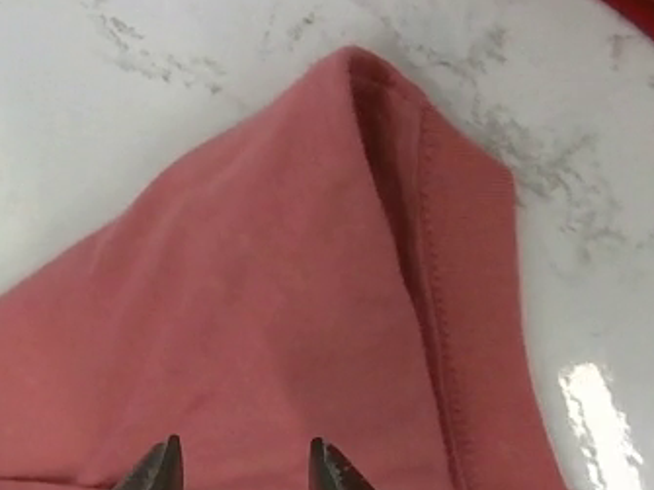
From the jaws, how far left or right is the fabric at <307, 282>?
Answer: right 0.015 meters
How far to go forward till I'm level with the fabric at <307, 282>?
[A] 0.086 meters [B] 0.028 meters [C] 0.152 meters [D] 0.049 meters
Answer: D
